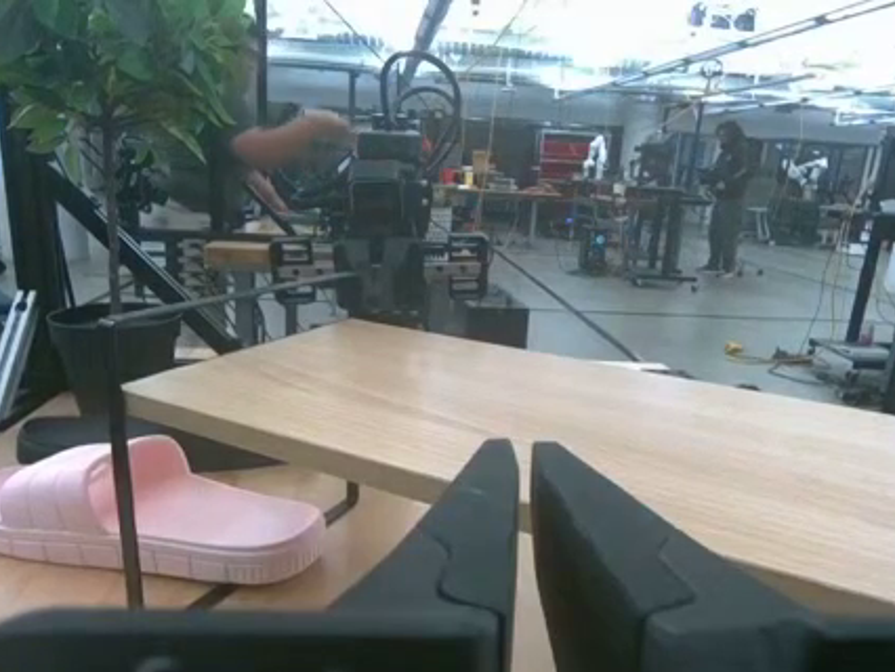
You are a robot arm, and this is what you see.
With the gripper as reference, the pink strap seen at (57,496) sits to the left.
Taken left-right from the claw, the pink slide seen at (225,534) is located 0.154 m left.
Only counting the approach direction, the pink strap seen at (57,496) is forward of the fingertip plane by 0.275 m.
